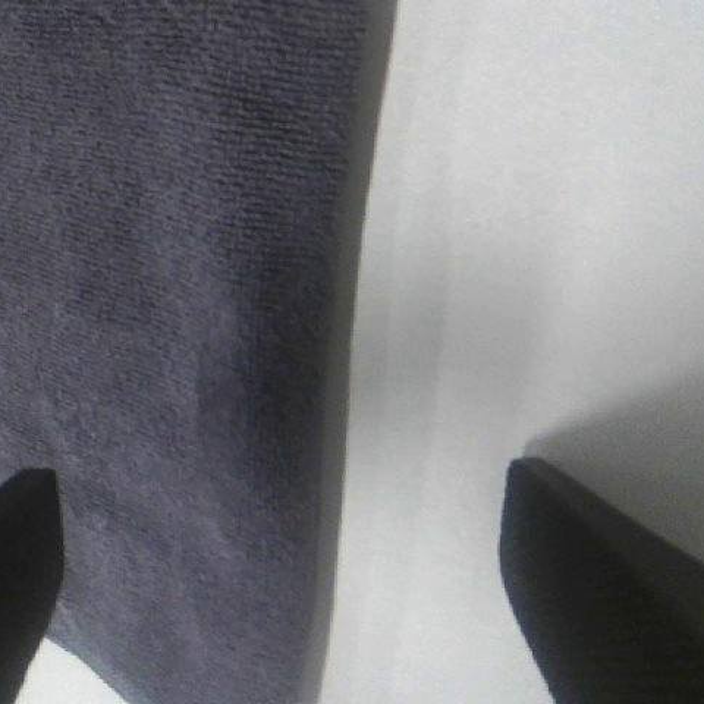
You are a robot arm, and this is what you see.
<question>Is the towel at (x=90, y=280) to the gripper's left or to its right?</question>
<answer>left</answer>
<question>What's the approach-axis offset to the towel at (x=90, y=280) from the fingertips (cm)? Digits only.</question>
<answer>4.5</answer>
